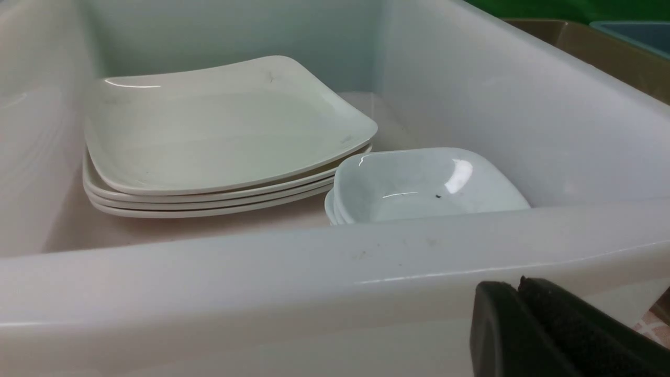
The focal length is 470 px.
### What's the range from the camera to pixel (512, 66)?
About 14 in.

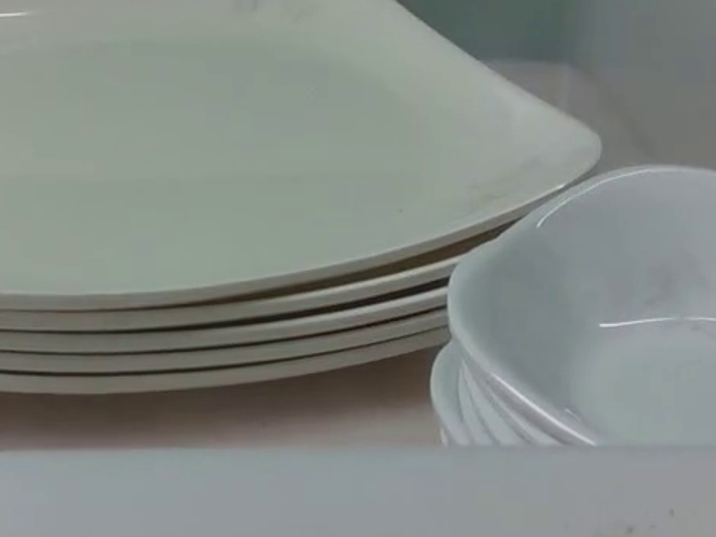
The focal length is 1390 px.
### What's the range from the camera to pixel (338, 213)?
About 18 in.

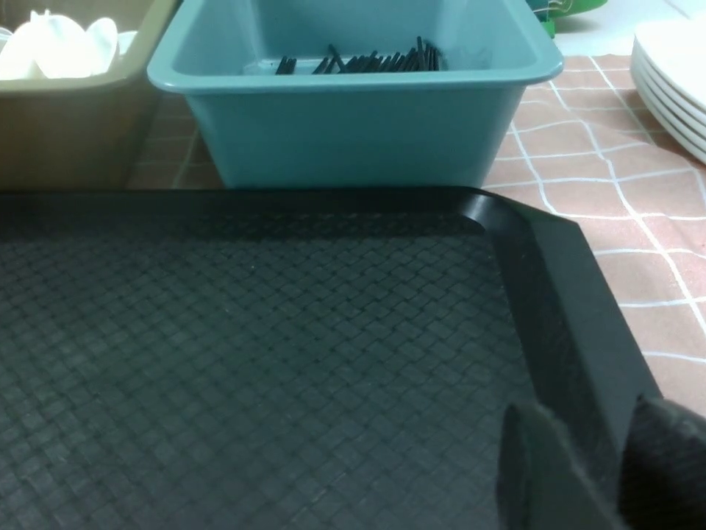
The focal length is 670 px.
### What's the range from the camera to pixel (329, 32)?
About 24 in.

